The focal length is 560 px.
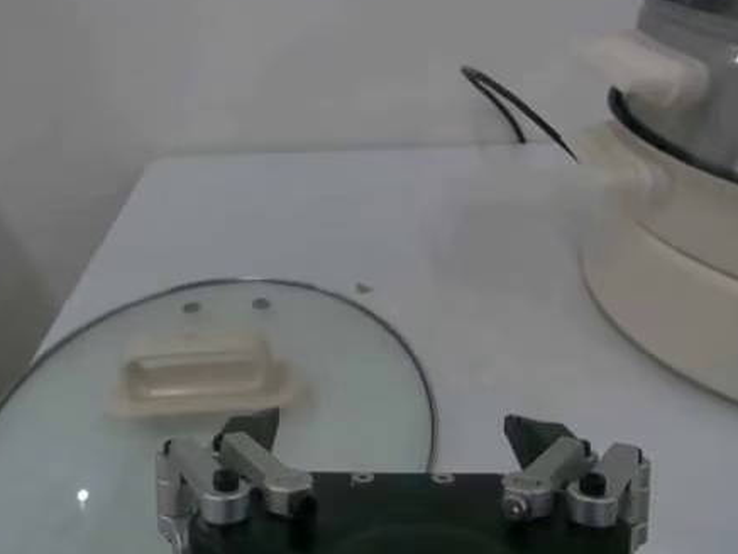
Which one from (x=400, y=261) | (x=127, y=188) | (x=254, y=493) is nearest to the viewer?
(x=254, y=493)

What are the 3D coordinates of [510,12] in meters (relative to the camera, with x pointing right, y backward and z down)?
(0.146, -0.579, -0.272)

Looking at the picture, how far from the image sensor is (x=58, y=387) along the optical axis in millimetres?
357

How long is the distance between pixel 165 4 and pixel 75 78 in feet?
0.430

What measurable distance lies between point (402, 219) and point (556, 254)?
5.72 inches

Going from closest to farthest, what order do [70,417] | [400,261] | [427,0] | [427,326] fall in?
[70,417], [427,326], [400,261], [427,0]

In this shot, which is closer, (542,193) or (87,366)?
(87,366)

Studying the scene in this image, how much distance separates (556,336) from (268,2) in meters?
0.427

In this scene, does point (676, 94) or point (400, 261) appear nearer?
point (676, 94)

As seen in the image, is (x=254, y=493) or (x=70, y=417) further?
(x=70, y=417)

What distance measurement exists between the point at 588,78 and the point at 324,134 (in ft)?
0.988

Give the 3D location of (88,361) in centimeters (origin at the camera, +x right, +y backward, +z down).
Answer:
(-19.2, -37.6, 5.8)

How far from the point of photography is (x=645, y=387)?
0.371m

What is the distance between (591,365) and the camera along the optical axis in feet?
1.274

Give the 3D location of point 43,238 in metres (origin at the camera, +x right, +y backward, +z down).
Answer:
(-0.413, -0.697, -0.049)

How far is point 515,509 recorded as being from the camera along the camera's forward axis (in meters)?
0.143

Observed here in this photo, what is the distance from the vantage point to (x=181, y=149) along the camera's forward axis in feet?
2.121

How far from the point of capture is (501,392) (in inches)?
14.55

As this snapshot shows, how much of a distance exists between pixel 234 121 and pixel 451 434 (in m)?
0.446

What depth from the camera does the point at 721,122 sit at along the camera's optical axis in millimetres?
299

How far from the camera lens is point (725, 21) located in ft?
0.941

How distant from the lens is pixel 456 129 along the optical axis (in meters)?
0.649

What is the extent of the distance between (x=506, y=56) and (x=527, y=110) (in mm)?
64
